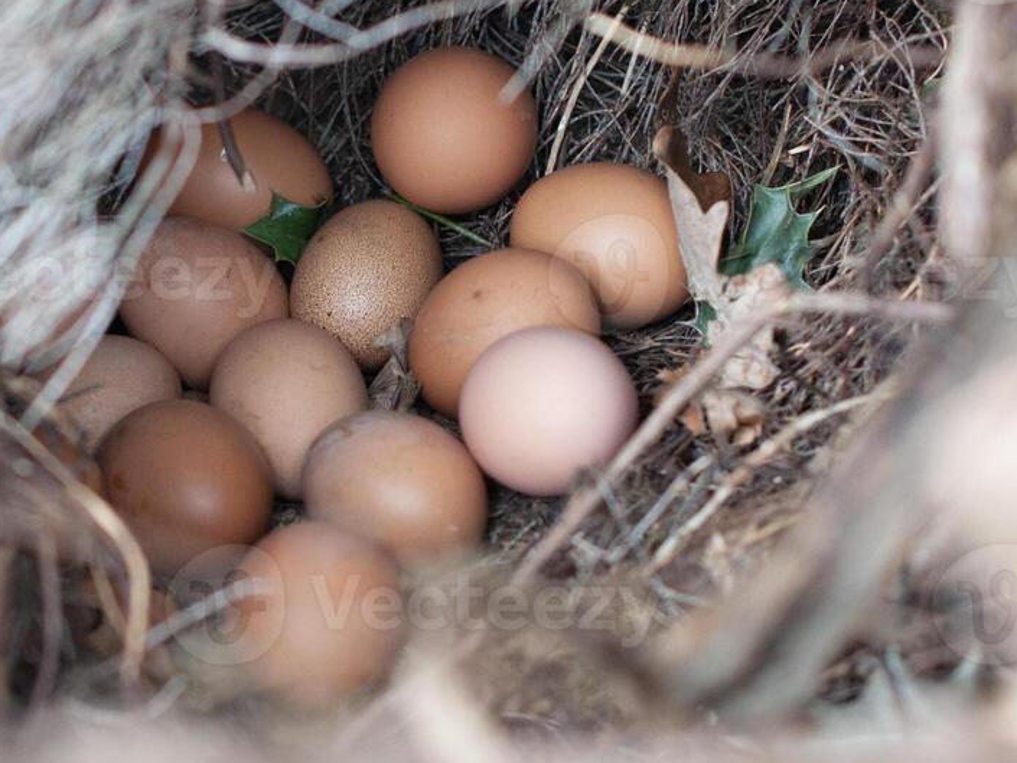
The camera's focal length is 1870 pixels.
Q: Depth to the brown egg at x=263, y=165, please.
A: Looking through the camera, the brown egg at x=263, y=165 is about 533 mm away.
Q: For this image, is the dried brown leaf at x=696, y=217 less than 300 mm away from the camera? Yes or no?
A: no
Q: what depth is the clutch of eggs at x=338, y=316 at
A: Looking through the camera, the clutch of eggs at x=338, y=316 is about 528 mm away.
